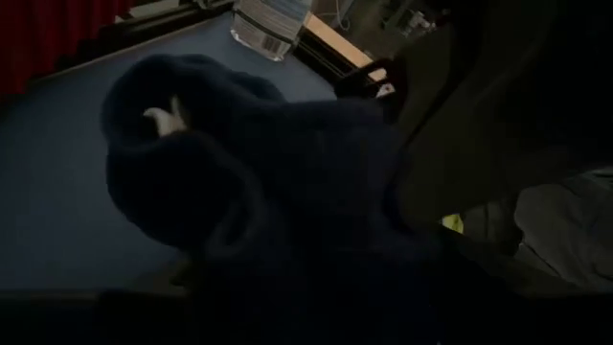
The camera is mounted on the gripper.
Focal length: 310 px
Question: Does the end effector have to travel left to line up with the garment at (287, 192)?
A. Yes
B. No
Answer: A.

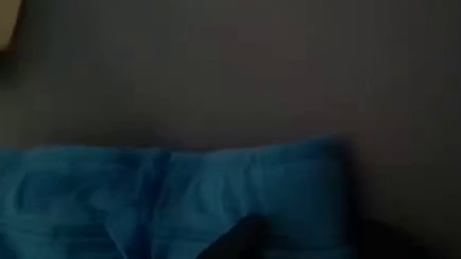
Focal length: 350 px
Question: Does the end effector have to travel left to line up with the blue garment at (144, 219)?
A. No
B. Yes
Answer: B.

